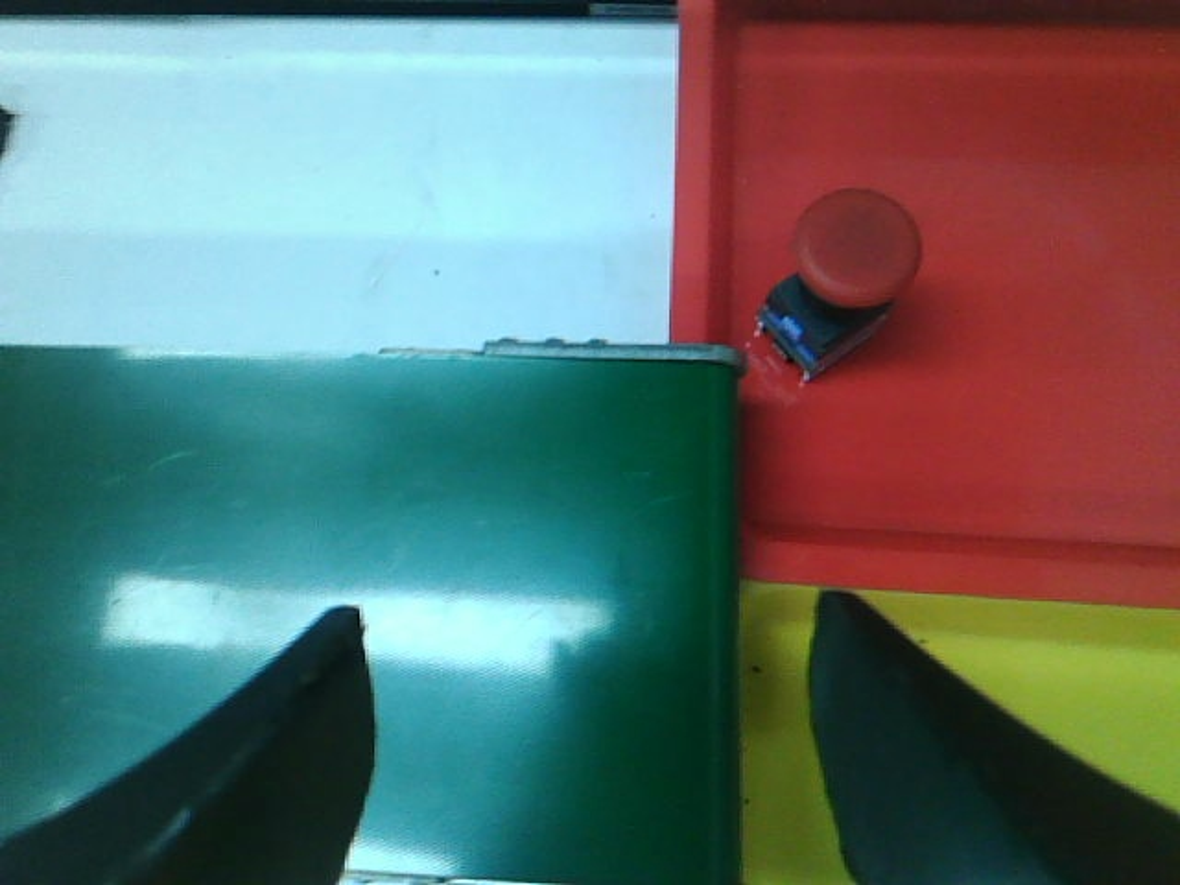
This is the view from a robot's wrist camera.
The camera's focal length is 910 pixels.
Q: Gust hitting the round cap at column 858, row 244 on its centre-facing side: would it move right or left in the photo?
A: Right
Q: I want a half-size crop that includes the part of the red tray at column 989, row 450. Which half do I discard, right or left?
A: Left
